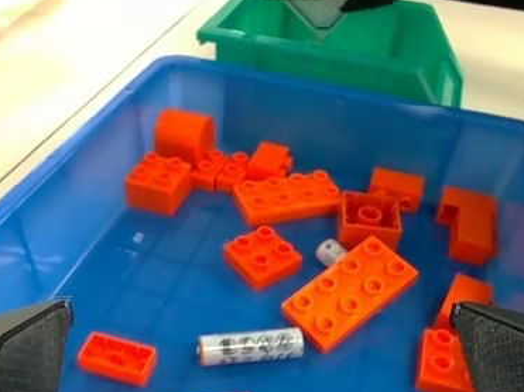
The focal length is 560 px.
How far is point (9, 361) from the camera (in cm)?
7.3
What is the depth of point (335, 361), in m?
0.25
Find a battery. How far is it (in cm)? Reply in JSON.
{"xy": [273, 344], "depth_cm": 24.1}
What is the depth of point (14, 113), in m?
0.41
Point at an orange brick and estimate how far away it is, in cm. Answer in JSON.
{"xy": [329, 309], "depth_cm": 25.6}
